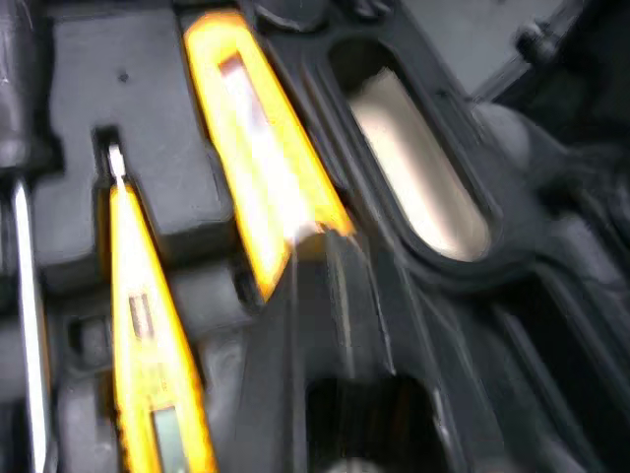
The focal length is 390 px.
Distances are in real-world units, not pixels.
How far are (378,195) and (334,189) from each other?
12 millimetres

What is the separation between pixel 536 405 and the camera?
0.09 metres

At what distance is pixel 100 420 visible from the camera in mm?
77

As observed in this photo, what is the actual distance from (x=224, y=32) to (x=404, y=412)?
4.70 inches

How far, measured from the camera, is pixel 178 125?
0.11 meters

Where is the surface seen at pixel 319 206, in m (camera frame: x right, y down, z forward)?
(0.001, -0.007, 0.099)

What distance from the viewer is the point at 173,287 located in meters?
0.09

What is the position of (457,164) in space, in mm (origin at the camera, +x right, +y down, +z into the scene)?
(39, -20, 108)

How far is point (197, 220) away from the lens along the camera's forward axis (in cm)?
9.2

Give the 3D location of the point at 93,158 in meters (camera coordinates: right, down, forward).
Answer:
(-0.058, -0.020, 0.099)

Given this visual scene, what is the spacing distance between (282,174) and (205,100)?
3.4cm

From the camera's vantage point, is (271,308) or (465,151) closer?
(271,308)

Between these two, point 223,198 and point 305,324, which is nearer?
point 305,324

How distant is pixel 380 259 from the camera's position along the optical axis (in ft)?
0.24

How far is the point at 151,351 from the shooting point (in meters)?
0.08

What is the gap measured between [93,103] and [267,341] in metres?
0.09

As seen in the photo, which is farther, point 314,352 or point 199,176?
point 199,176

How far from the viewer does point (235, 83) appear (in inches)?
4.54

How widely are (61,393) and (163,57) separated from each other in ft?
0.31

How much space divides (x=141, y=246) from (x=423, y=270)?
0.07 m

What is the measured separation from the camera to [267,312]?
0.215 feet
